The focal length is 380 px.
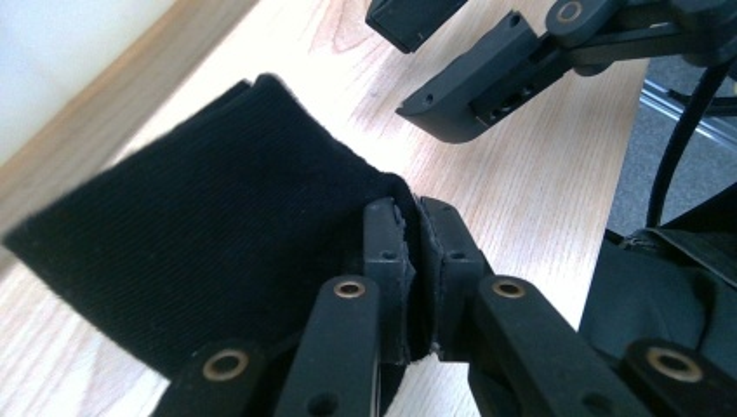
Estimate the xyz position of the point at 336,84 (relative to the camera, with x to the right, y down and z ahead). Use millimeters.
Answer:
(-13, -52, 158)

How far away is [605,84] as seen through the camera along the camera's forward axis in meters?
0.181

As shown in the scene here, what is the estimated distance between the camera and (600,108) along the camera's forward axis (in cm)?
17.6

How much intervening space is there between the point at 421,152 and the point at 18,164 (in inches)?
5.52

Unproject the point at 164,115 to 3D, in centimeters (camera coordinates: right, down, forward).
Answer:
(-7.5, -3.4, 13.9)

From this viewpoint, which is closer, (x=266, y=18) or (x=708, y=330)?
(x=266, y=18)

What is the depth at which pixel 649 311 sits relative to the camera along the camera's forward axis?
21.4 cm

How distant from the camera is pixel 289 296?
0.295ft

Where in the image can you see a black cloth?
[199,252]

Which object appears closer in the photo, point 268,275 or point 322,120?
point 268,275

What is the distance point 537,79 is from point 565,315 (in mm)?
91

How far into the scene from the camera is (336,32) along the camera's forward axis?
0.167 meters

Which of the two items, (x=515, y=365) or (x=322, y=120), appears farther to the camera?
(x=322, y=120)

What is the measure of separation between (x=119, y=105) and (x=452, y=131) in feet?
0.396

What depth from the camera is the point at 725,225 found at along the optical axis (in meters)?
0.300

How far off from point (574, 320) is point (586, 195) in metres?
0.053

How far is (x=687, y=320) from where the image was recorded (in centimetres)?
21.7

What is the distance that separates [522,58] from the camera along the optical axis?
88 mm
